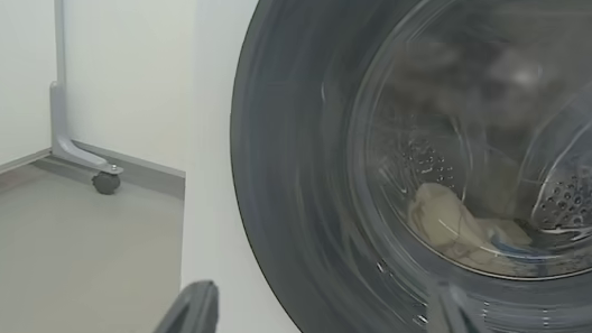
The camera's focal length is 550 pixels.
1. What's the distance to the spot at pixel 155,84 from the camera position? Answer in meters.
1.085 m
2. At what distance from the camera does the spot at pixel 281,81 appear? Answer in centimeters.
43.1 cm
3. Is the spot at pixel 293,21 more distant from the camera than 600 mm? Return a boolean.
false
